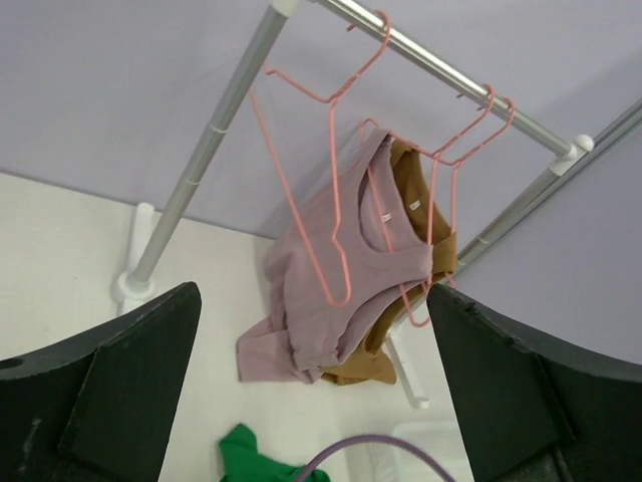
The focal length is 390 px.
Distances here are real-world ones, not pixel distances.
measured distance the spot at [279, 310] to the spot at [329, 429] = 22.0 cm
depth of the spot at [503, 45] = 64.3 cm
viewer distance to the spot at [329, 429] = 64.8 cm
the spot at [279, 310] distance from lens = 72.6 cm
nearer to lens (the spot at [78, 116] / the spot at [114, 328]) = The spot at [114, 328]
